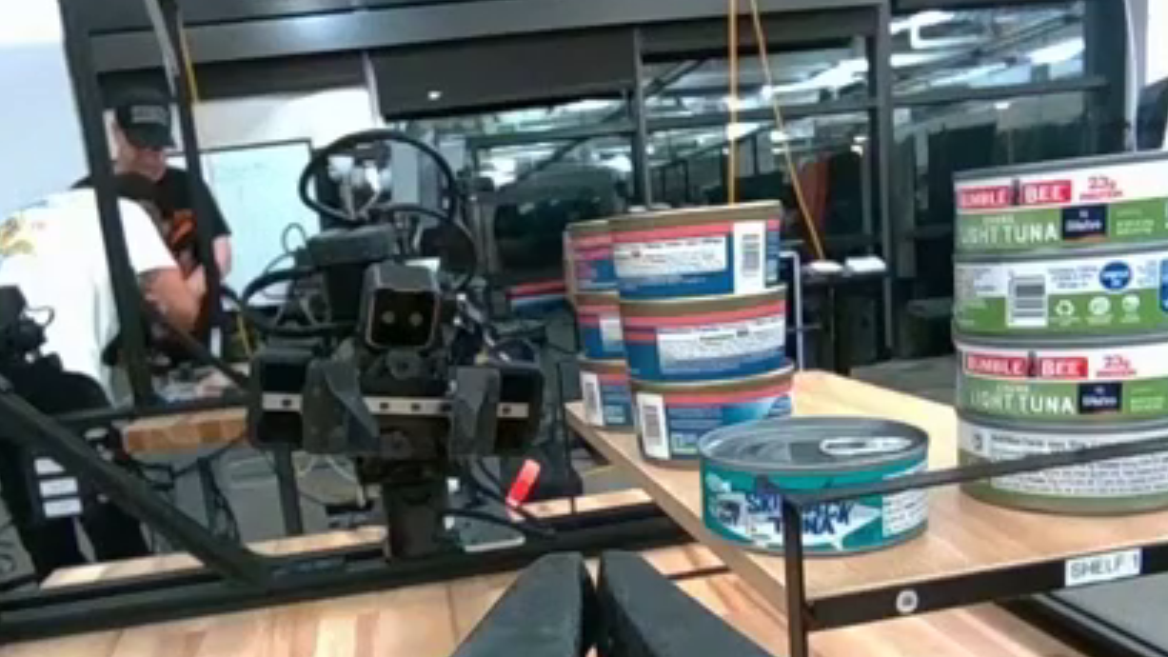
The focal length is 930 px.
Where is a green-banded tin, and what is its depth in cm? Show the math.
Location: (1103, 292)
Edges: (1080, 249), (1087, 334)
Apparent size = √((1087 - 1080)² + (334 - 249)²) = 85 px
Actual size ≈ 3.4 cm
Distance from the camera = focal length × actual size / apparent size = 930 × 3.4 / 85 = 37.2 cm
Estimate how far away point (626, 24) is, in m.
3.847
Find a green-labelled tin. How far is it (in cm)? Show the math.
Location: (1066, 381)
Edges: (1081, 342), (1084, 422)
Apparent size = √((1084 - 1081)² + (422 - 342)²) = 80 px
Actual size ≈ 3.2 cm
Distance from the camera = focal length × actual size / apparent size = 930 × 3.2 / 80 = 37.2 cm
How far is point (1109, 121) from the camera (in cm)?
425.1
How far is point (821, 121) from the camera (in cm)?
410.5
